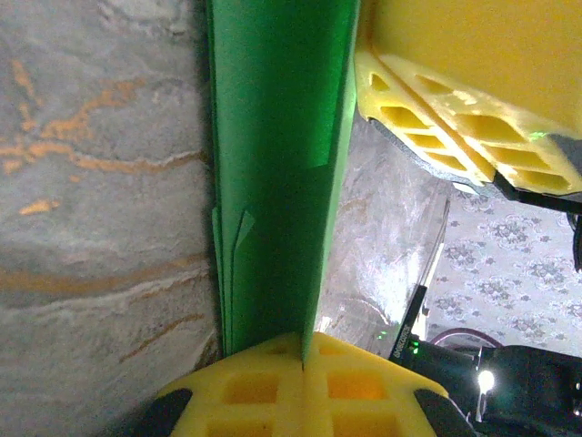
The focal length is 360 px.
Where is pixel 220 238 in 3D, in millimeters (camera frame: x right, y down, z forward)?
(-14, 4, 68)

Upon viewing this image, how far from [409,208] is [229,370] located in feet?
0.689

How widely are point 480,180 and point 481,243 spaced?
0.548 m

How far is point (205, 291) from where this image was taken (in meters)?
0.070

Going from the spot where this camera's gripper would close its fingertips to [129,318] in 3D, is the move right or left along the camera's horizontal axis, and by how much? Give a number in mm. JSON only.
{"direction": "left", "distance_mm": 27}

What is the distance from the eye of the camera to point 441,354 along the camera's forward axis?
33.7 cm

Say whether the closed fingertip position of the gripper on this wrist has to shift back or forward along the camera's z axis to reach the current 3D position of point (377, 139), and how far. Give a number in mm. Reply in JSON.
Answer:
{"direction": "forward", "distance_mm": 58}

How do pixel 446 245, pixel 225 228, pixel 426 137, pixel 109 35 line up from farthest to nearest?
pixel 446 245 → pixel 426 137 → pixel 225 228 → pixel 109 35

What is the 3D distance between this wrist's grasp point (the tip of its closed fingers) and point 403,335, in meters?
0.288

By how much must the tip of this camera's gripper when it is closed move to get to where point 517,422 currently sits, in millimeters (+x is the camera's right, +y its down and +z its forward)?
(170, 122, 179)

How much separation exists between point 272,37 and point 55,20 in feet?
0.127

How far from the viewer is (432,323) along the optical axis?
69.5 centimetres

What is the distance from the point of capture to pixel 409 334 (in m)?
0.354

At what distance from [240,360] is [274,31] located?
6.6 cm

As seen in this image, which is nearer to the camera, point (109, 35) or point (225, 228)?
point (109, 35)

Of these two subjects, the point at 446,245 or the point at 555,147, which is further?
the point at 446,245

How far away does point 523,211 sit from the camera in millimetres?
531

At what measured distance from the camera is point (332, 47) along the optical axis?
0.250 ft

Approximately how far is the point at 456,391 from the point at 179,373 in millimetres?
317

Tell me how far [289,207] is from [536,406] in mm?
301

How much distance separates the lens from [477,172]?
95mm

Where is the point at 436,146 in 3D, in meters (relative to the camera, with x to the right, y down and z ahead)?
(0.037, -0.019, 0.094)

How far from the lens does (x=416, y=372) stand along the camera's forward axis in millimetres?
325

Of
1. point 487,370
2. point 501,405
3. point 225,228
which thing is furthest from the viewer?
point 487,370

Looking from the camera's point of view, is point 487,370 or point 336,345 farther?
point 487,370

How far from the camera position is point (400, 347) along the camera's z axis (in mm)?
339

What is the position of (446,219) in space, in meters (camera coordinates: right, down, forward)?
(0.249, 0.001, 0.584)
